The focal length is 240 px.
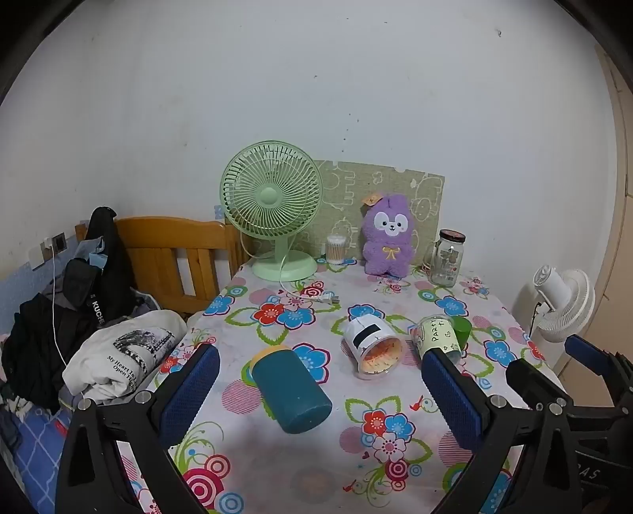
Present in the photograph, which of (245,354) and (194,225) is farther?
(194,225)

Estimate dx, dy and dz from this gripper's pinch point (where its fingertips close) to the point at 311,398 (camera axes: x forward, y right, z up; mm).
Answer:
(112, -7, -99)

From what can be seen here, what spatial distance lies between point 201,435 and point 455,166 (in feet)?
2.741

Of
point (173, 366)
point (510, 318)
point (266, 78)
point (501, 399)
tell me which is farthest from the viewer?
point (266, 78)

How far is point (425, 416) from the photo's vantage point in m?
0.261

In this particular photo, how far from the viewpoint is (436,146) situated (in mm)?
566

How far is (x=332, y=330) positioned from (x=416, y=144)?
0.550 metres

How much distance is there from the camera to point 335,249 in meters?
0.680

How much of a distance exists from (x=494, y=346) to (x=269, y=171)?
569 millimetres

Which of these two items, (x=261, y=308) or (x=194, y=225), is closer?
(x=261, y=308)

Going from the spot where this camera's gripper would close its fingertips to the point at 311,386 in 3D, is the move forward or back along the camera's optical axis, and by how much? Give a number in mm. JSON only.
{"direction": "forward", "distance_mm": 130}

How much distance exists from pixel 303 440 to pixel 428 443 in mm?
153

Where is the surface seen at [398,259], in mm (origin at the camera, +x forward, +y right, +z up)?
(608, 208, 44)

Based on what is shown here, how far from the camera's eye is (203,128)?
0.584m

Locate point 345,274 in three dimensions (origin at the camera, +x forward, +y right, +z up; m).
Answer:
(0.638, 0.071, 0.004)

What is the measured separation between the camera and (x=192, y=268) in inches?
30.00

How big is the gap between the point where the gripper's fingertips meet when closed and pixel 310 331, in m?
0.305

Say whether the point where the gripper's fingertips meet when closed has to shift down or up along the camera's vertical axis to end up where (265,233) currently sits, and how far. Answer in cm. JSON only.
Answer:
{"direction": "up", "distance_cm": 13.0}

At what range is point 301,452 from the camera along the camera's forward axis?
222 mm

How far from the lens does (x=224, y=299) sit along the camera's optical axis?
0.507m

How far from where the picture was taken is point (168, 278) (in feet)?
2.588

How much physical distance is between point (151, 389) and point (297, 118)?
69.9 centimetres

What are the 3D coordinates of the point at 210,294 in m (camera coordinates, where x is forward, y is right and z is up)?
(0.802, -0.384, -0.064)

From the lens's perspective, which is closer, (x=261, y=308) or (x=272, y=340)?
(x=272, y=340)

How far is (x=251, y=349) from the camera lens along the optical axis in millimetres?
377

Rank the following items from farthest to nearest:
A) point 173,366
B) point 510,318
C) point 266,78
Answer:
point 266,78
point 510,318
point 173,366

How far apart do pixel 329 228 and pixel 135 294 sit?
816 millimetres
